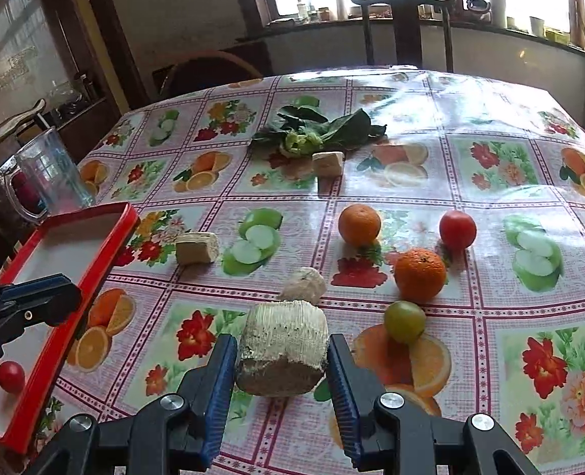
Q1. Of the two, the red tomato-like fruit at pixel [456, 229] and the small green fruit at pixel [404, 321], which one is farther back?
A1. The farther one is the red tomato-like fruit.

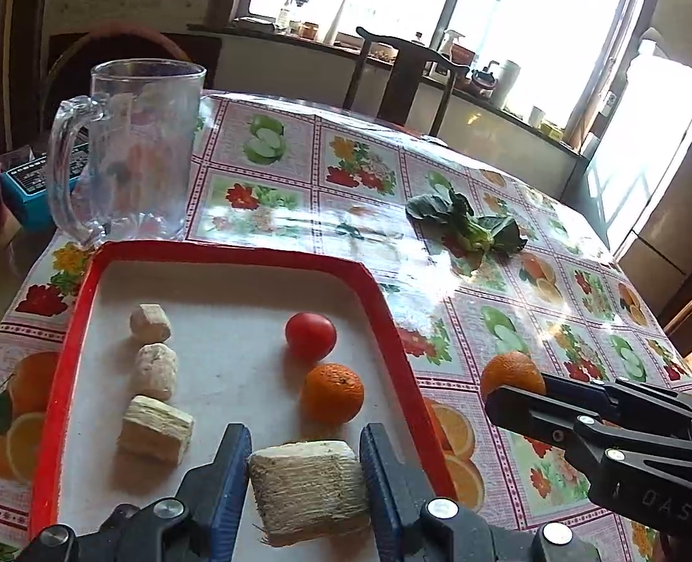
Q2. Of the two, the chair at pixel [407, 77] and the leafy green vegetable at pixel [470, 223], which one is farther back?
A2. The farther one is the chair.

